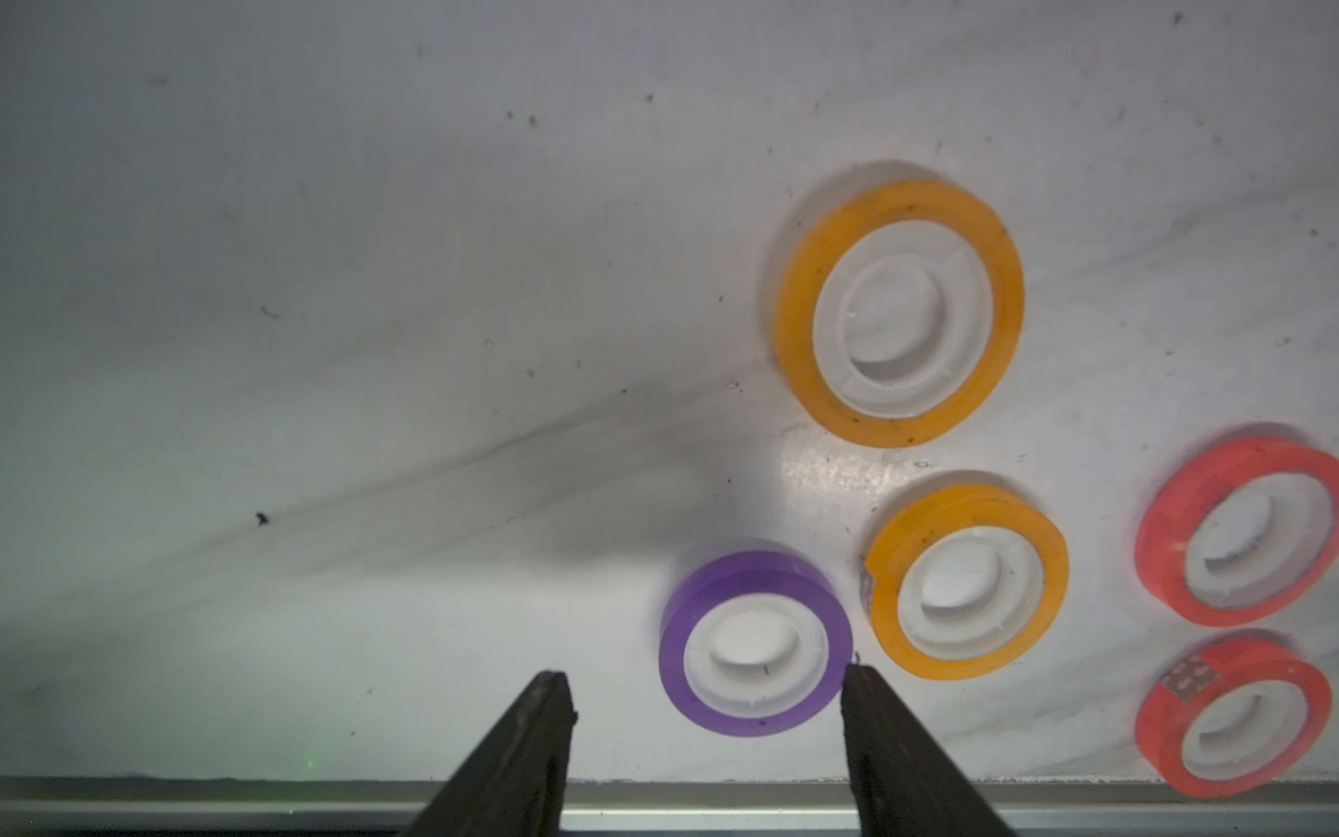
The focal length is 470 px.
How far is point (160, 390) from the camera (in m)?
0.103
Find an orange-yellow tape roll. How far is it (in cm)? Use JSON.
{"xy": [964, 507], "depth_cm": 12.1}
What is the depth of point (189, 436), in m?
0.107
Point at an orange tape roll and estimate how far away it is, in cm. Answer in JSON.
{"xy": [946, 632], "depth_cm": 13.9}
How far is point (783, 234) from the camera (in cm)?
10.0
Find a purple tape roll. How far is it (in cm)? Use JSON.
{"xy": [760, 577], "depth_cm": 12.3}
